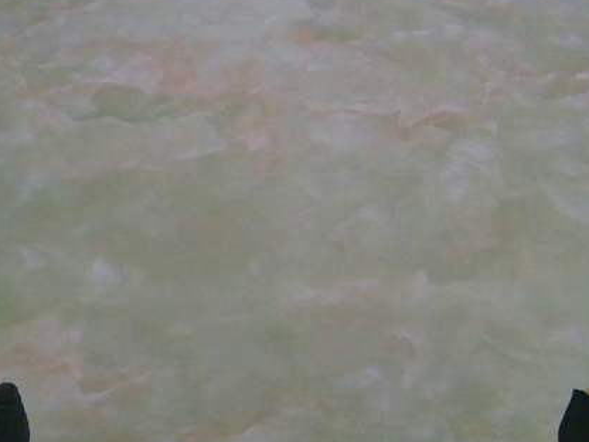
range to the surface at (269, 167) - 23.7 centimeters
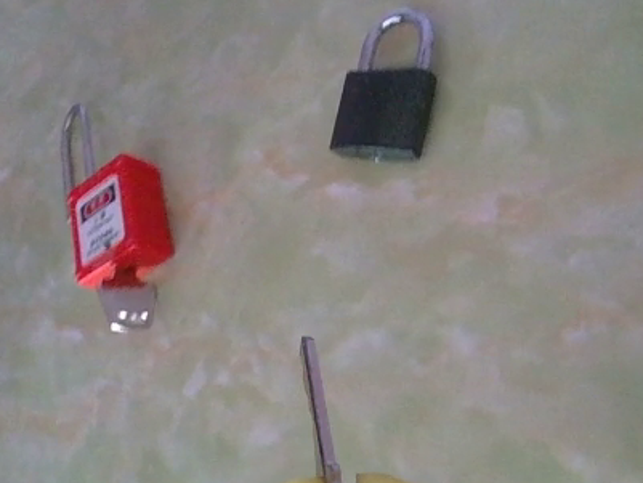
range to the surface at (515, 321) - 17.6 centimeters
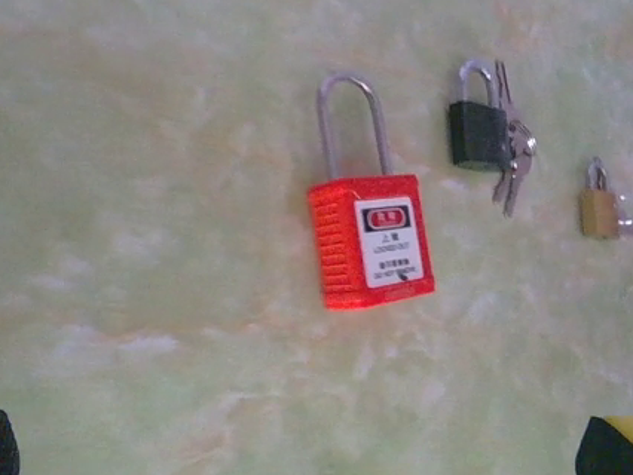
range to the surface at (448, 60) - 27.1 centimeters
